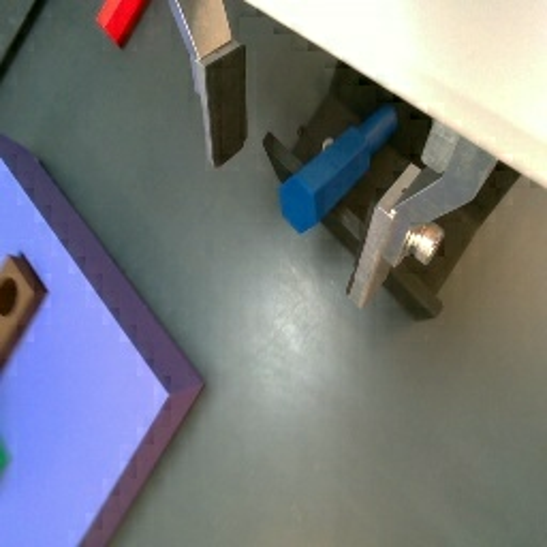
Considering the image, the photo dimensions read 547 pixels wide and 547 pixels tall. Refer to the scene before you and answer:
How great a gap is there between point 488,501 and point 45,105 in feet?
1.36

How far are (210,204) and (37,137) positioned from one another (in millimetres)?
183

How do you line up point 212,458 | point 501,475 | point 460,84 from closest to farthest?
1. point 460,84
2. point 501,475
3. point 212,458

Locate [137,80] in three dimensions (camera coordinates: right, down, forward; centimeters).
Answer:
(-11.0, -12.6, 28.4)

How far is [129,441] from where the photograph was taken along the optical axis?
0.19 meters

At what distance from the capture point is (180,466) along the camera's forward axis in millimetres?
241

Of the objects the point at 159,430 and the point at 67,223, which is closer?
the point at 159,430

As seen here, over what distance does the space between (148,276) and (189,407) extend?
0.08 m

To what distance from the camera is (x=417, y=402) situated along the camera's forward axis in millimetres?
209

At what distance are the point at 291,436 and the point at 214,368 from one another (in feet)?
0.21

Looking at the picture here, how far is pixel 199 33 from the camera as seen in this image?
11.8 centimetres

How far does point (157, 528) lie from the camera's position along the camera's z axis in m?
0.24

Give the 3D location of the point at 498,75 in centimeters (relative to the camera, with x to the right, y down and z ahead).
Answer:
(4.2, -2.7, 5.9)

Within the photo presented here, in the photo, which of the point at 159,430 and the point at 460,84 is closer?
the point at 460,84

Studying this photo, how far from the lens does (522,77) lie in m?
0.06

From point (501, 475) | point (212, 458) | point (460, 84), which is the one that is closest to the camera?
point (460, 84)

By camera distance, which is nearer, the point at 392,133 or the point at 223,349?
the point at 392,133

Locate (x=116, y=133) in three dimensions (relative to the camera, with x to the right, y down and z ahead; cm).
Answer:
(-12.8, -9.1, 28.4)

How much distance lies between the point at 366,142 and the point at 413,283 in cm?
6.2

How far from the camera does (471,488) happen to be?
0.20m

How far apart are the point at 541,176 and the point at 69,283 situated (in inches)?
9.30

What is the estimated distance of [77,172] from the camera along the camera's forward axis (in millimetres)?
290

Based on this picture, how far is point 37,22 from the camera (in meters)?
0.32
